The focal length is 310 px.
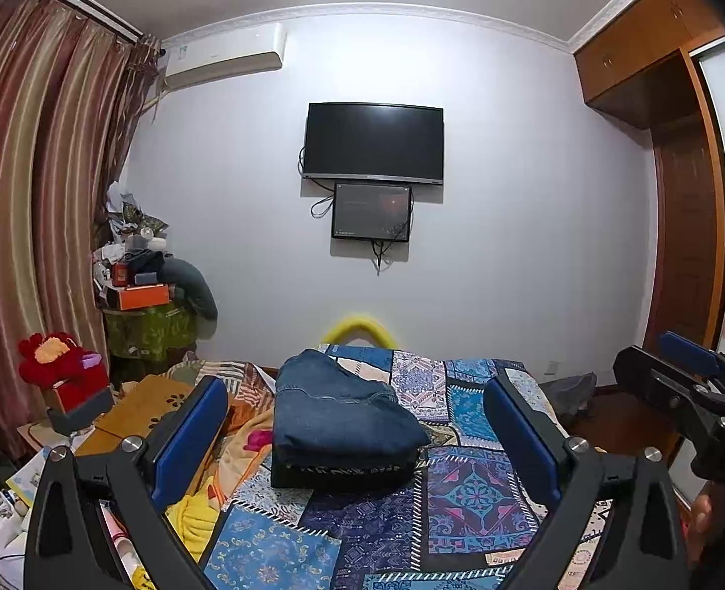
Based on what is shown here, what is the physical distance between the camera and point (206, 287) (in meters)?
1.568

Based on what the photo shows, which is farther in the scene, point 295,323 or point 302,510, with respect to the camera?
point 295,323

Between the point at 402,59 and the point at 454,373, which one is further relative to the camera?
the point at 402,59

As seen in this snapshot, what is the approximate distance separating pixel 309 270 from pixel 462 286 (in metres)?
0.834

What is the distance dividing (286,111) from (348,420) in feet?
5.417

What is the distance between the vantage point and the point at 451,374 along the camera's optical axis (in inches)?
34.37

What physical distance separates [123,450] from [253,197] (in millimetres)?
1712

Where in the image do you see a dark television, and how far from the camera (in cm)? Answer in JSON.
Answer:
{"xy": [373, 142], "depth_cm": 144.2}

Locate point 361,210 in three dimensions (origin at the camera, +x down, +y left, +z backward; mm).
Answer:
(-420, 4, -1497)

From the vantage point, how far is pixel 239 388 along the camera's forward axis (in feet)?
3.411

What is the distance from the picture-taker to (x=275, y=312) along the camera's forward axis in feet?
5.550

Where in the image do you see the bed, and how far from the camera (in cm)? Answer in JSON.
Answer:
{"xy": [460, 490], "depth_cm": 45.1}

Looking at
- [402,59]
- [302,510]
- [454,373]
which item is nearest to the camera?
[302,510]

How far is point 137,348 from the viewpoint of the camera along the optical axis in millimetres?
1272

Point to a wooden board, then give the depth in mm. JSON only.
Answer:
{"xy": [141, 410], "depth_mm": 657}

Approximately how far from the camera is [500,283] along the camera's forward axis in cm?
161.0

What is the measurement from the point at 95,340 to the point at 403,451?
5.552 ft

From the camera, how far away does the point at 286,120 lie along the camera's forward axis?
148.9cm

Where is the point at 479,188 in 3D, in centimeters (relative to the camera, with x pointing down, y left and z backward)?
(-57.4, -63.5, -151.8)

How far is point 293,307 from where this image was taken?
5.516 feet
